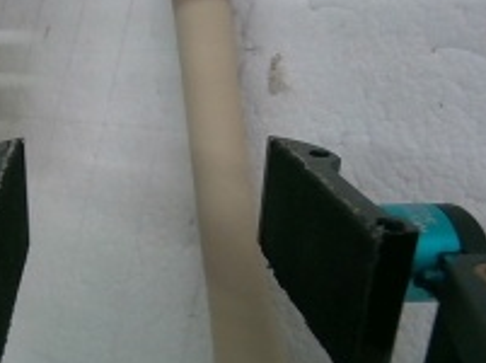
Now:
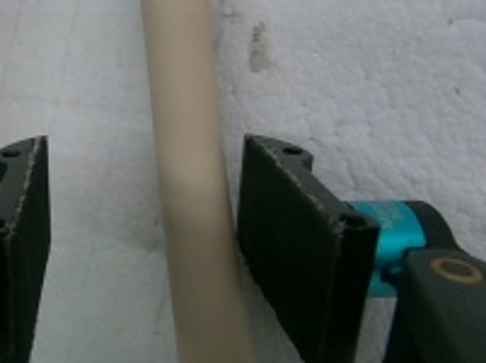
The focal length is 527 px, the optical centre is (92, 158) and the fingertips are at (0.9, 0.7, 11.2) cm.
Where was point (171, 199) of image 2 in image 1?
[202, 202]
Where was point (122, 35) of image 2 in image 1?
[160, 67]
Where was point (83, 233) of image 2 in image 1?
[127, 233]
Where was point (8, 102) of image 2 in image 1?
[62, 126]
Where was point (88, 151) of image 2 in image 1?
[131, 164]
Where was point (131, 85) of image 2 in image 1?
[169, 109]
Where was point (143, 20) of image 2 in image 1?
[179, 54]
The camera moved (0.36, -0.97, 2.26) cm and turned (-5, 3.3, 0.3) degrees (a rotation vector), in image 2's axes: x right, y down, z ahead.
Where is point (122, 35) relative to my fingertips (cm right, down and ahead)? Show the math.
Same point in image 1: (160, 67)
Lens distortion: small
With the camera's turn undone = (160, 67) rotated by (5, -3.3, -0.3) degrees = (130, 19)
Disparity in y = 19 - 35 = -16 px
Pixels from centre = 19 - 158 = -139 px
Depth = (focal length * move down - pixels from centre * move ahead) / disparity = (527 * (-0.97) - (-139) * 2.26) / (-16) = (-511.19 - (-314.14)) / (-16) = -197.05 / (-16) = 12.3 cm
Right of the camera = (x - centre x) * depth / focal length = (122 - 92) * 12.3 / 527 = 0.7 cm
Down from the camera = (y - centre y) * depth / focal length = (35 - 158) * 12.3 / 527 = -2.9 cm
From the fingertips = (right, down, depth) - fingertips = (0.7, -2.9, 12.3) - (0.9, 0.7, 11.2) = (-0.2, -3.6, 1.1) cm
If I closed now, would that point be between the fingertips? no
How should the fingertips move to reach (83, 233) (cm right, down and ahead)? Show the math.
Same point in image 1: (127, 233)
Lens distortion: small
With the camera's turn undone = (127, 233) rotated by (5, -3.3, -0.3) degrees = (97, 186)
Disparity in y = 186 - 233 = -47 px
Pixels from centre = 186 - 158 = 28 px
Depth = (focal length * move down - pixels from centre * move ahead) / disparity = (527 * (-0.97) - 28 * 2.26) / (-47) = (-511.19 - 63.28) / (-47) = -574.47 / (-47) = 12.2 cm
Right of the camera = (x - centre x) * depth / focal length = (83 - 92) * 12.2 / 527 = -0.2 cm
Down from the camera = (y - centre y) * depth / focal length = (233 - 158) * 12.2 / 527 = 1.7 cm
From the fingertips = (right, down, depth) - fingertips = (-0.2, 1.7, 12.2) - (0.9, 0.7, 11.2) = (-1.1, 1.0, 1.0) cm
If I closed now, would that point be between the fingertips? maybe
